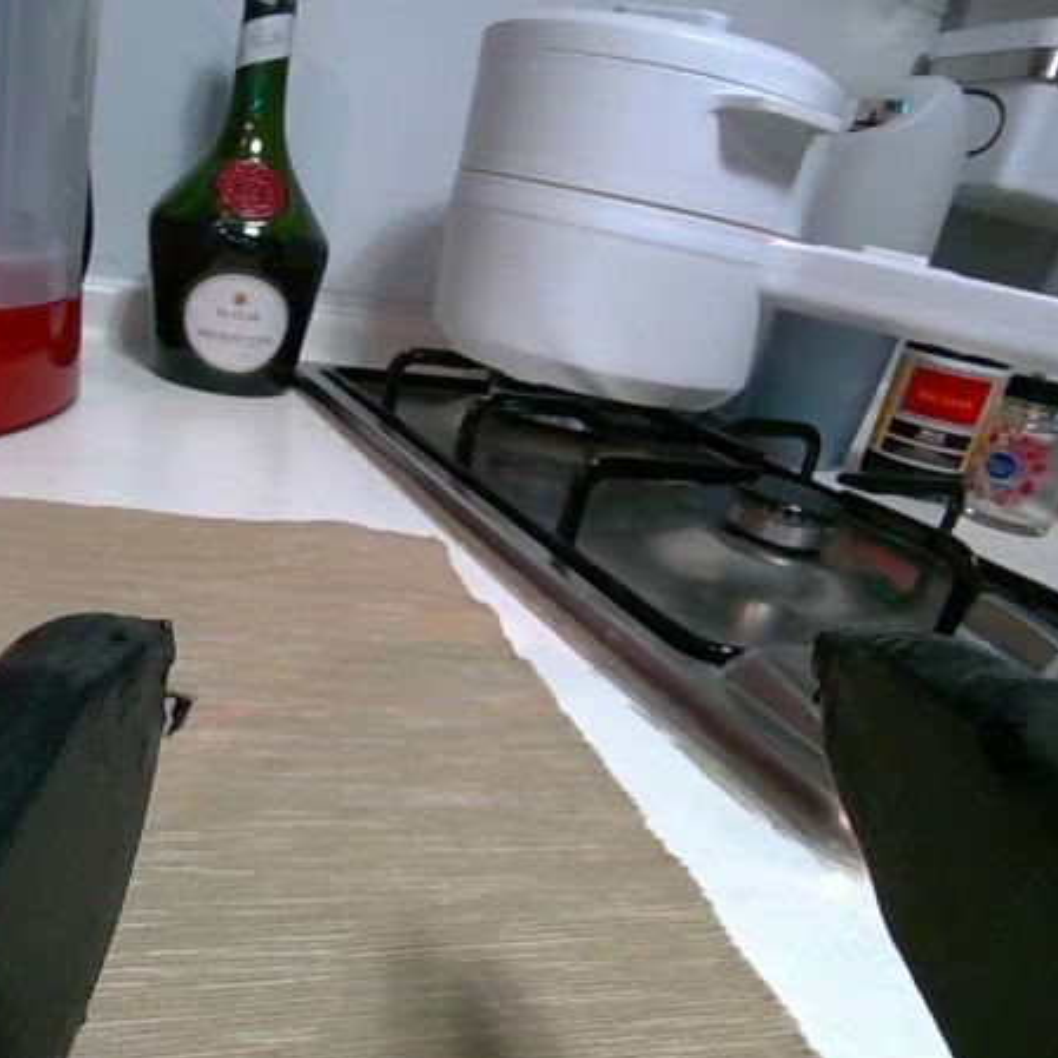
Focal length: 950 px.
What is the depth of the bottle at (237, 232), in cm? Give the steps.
Real size ≈ 17.4 cm
Opposite edges: (237, 71), (237, 394)
Apparent size = 394 − 71 = 323 px
Depth = focal length × real size ÷ apparent size = 950 × 17.4 ÷ 323 = 51.2 cm
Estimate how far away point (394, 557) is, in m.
0.351
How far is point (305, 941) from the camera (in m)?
0.168
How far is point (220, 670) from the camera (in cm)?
25.2
